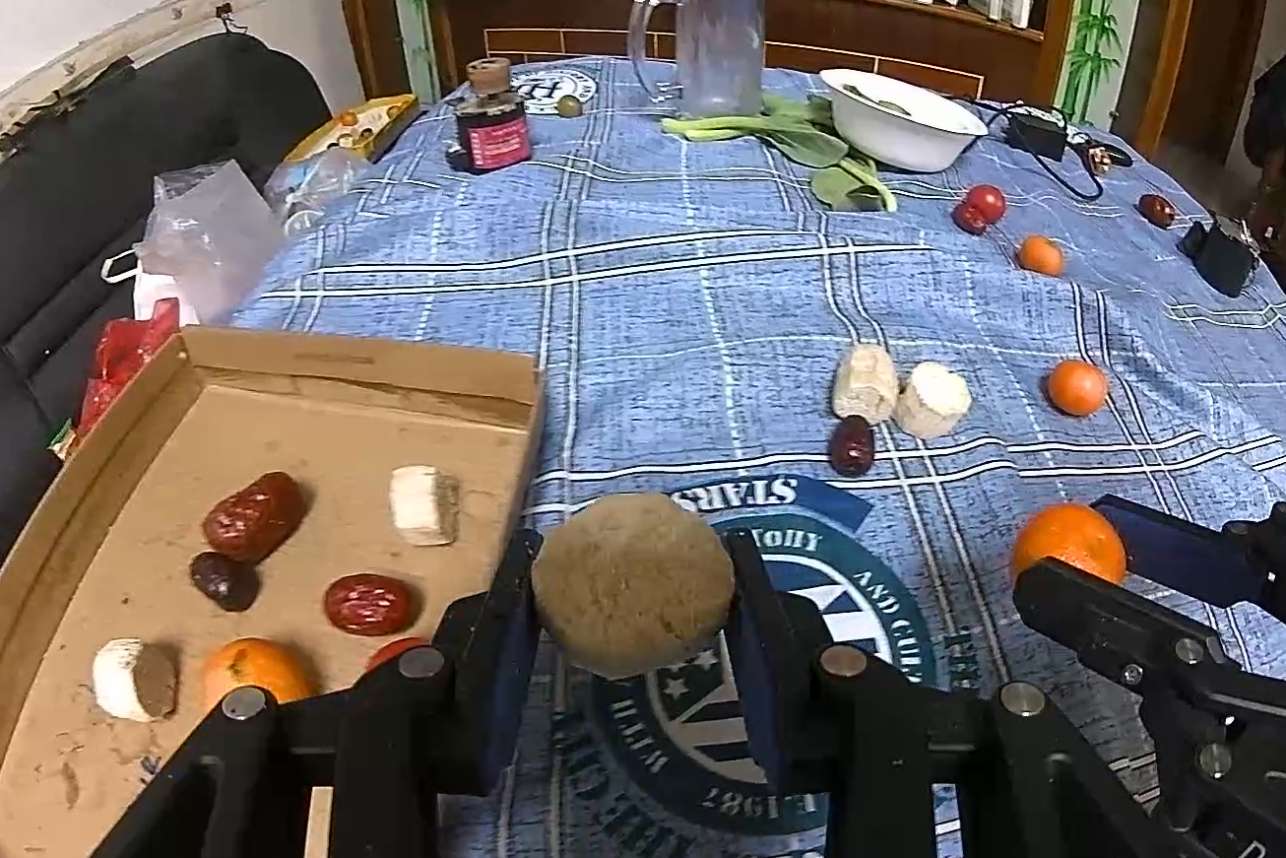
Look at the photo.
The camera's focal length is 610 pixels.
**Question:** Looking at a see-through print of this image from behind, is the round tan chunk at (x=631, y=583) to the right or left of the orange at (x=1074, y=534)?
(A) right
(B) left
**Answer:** A

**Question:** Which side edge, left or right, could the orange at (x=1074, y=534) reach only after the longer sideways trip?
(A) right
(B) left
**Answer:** B

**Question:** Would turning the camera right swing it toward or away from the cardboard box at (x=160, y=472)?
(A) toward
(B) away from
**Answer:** B

